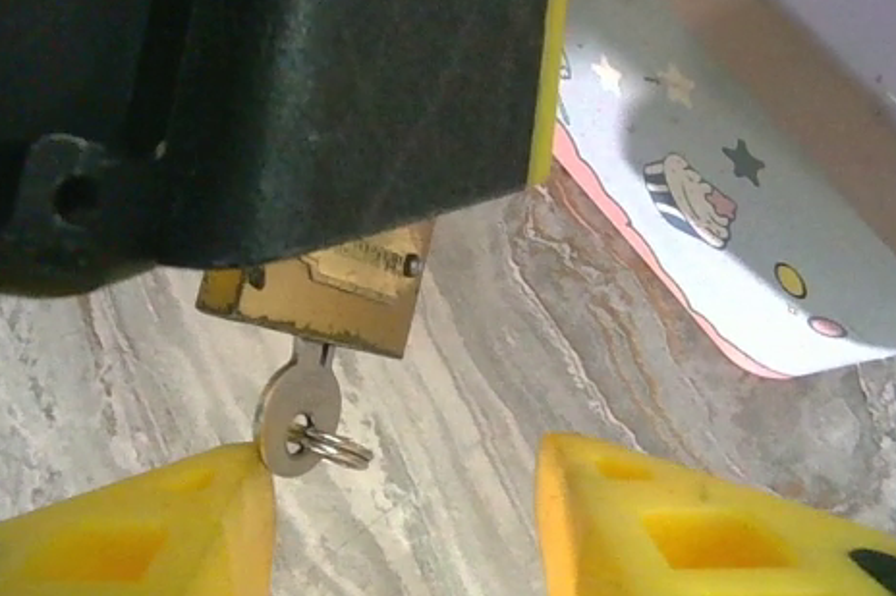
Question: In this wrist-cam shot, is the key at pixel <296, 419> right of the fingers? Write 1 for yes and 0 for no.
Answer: 0

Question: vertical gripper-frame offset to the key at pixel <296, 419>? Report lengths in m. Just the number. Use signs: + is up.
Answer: 0.005

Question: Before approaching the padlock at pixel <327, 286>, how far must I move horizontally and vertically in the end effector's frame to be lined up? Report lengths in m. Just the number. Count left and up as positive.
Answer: (0.009, 0.024)

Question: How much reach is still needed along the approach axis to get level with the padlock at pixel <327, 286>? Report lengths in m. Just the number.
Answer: 0.007

